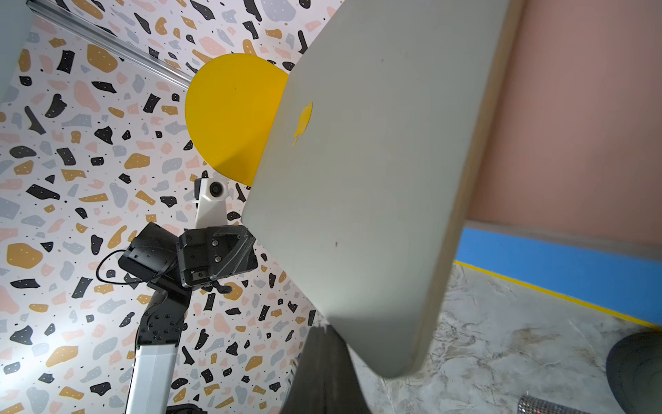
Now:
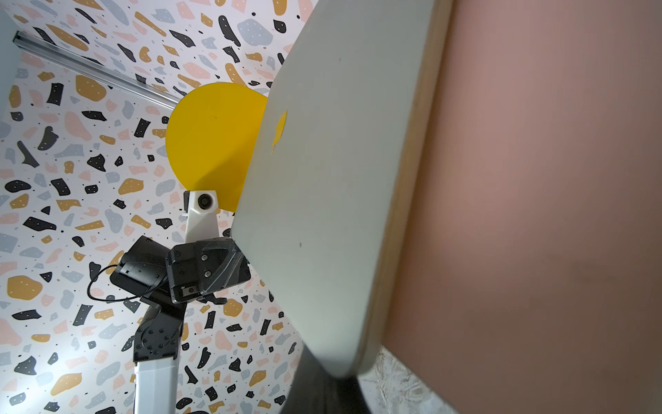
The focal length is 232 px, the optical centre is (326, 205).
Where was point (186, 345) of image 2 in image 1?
[185, 325]
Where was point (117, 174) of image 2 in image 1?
[124, 148]
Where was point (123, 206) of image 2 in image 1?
[128, 181]
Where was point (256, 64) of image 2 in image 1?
[274, 41]
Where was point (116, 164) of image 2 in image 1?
[123, 137]
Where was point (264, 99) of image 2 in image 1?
[284, 77]
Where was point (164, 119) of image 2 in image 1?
[174, 96]
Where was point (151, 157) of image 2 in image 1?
[159, 134]
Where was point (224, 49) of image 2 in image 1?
[244, 23]
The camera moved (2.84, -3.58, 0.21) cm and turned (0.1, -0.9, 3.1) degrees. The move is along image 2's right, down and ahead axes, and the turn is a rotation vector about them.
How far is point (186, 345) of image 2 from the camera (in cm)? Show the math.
In image 1: (185, 325)
Lens distortion: small, but non-square pixels can throw off triangulation
Estimated depth: about 72.7 cm
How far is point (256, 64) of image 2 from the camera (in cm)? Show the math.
In image 1: (274, 41)
Lens distortion: small, but non-square pixels can throw off triangulation
Estimated depth: about 46.3 cm
